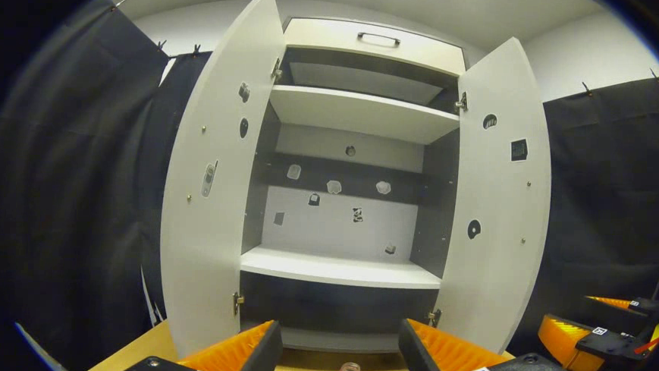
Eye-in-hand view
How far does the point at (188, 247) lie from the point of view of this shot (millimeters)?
261 millimeters

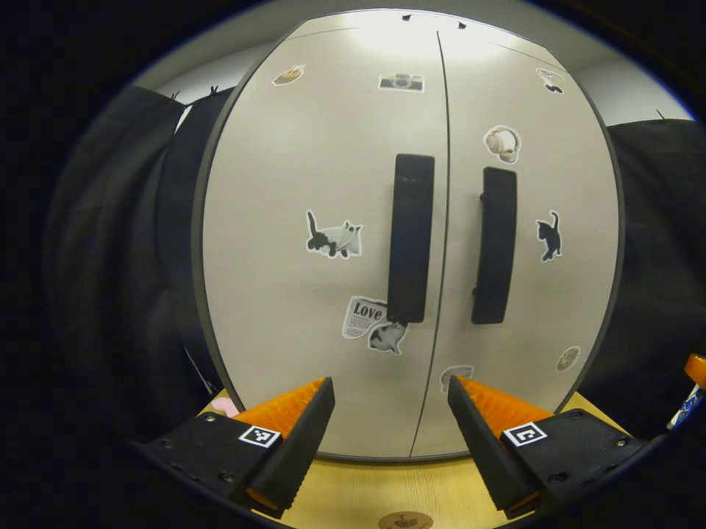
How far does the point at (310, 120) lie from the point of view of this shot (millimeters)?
186 millimeters

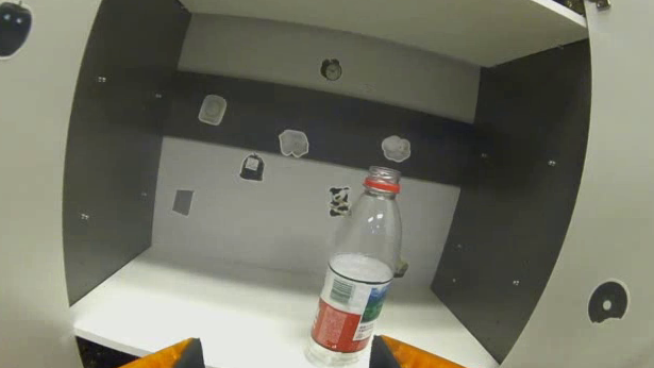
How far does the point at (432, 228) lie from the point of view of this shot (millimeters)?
565 millimeters

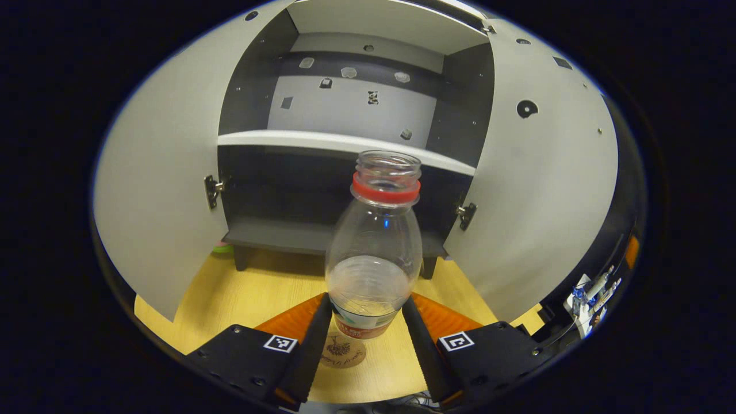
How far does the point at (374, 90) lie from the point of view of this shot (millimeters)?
435 millimeters

